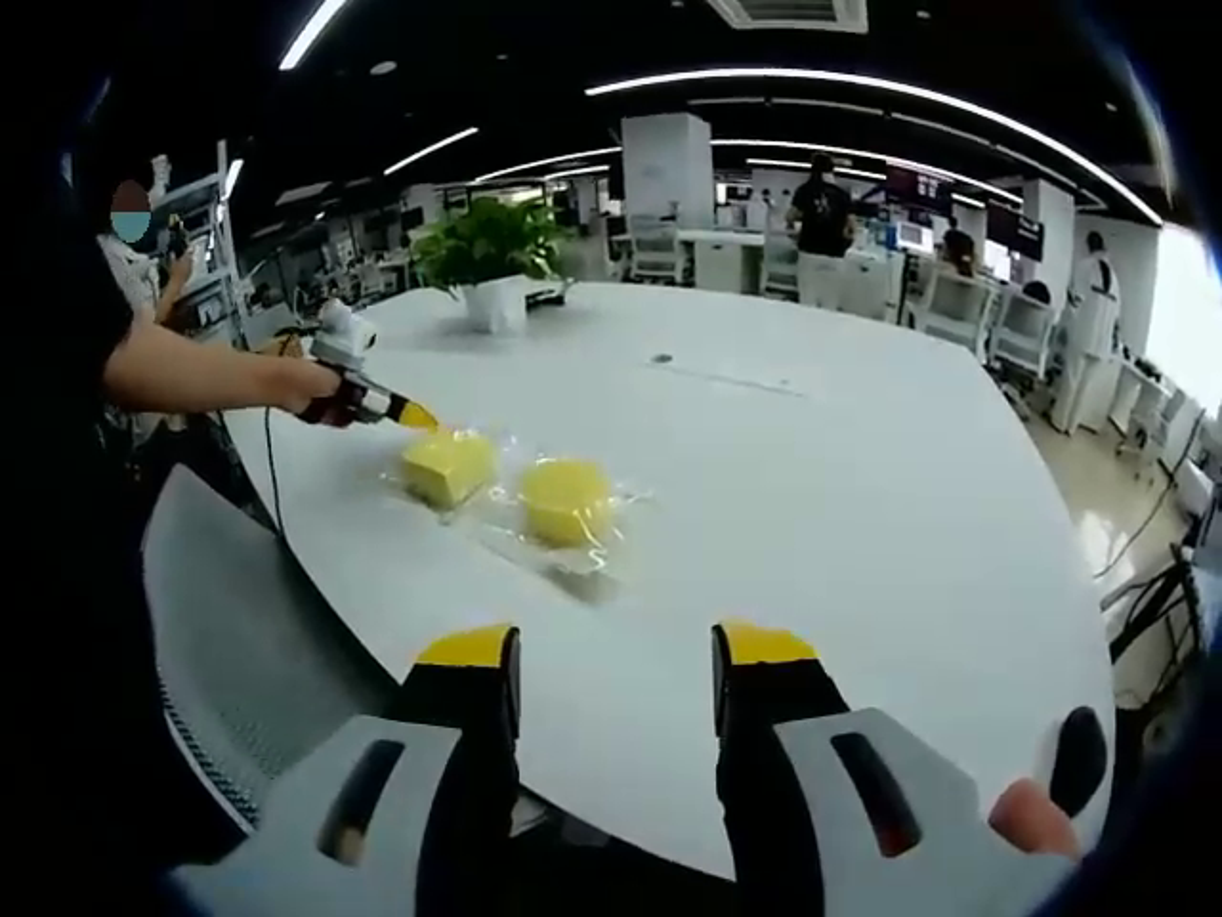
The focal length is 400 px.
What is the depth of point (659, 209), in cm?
482.6
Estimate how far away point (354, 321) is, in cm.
37.2
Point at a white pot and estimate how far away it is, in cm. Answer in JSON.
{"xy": [499, 300], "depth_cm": 83.9}
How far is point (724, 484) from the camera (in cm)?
39.2
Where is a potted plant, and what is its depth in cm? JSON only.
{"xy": [482, 253], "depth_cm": 73.3}
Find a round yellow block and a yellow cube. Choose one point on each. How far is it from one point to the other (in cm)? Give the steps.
Round yellow block: at (566, 491), depth ≈ 34.0 cm
Yellow cube: at (447, 467), depth ≈ 37.7 cm
Difference across the image ≈ 12.6 cm
Depth difference = 37.7 - 34.0 = 3.7 cm
Total distance = √(difference across the image² + depth difference²) = √(12.6² + 3.7²) = 13.1 cm
